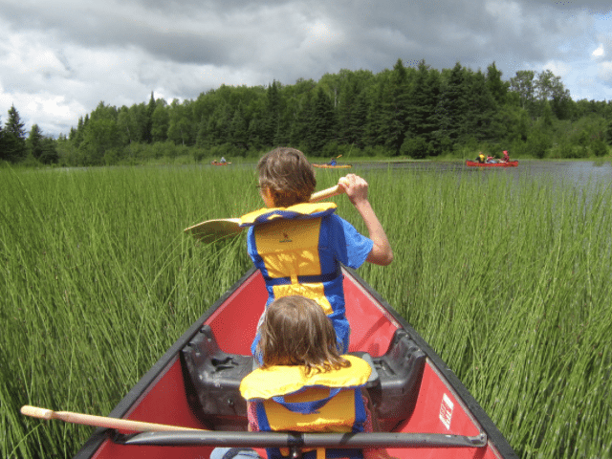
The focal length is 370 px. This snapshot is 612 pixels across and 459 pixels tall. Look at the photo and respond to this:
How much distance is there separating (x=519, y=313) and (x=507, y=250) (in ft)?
3.10

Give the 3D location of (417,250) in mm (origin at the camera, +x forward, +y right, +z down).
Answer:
(3393, 1011, 187)

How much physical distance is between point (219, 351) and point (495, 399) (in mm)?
1332

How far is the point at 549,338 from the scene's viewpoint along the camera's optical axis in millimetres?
1810

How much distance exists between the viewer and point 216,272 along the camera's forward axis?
308 cm

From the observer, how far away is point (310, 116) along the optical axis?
145 feet

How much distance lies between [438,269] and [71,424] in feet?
7.91

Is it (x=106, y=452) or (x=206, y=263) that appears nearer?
(x=106, y=452)

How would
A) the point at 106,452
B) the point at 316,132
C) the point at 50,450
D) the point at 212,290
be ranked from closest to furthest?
the point at 106,452 → the point at 50,450 → the point at 212,290 → the point at 316,132

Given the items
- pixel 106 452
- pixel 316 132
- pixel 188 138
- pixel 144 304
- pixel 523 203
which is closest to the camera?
pixel 106 452

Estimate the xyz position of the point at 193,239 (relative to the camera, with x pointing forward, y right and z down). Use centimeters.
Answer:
(314, -94, 8)

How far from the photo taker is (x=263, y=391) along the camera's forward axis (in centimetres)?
106

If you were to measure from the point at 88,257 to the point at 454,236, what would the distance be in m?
2.67

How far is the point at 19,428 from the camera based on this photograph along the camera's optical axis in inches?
53.7

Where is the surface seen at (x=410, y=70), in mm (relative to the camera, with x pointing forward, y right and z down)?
(59562, 16685, -25370)

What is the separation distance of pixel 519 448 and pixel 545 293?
790 mm

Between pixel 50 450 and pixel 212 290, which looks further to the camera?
pixel 212 290

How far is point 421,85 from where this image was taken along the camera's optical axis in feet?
131

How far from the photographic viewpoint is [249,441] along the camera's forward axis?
1113 millimetres

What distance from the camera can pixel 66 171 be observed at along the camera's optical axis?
6895 mm

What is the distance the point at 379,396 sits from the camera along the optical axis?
65.5 inches

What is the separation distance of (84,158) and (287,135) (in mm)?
36936

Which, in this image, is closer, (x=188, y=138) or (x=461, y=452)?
(x=461, y=452)
